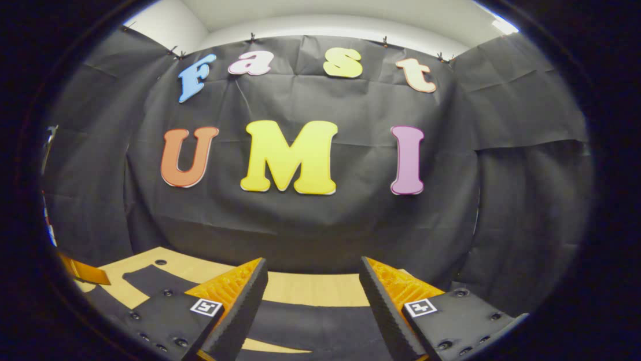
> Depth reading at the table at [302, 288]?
0.505 m.
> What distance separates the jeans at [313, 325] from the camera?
0.300 m.
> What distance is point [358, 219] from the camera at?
0.633 m.
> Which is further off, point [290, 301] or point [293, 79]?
Point [293, 79].
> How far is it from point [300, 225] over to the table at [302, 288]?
0.251 m.
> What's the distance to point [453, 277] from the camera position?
0.663 m.
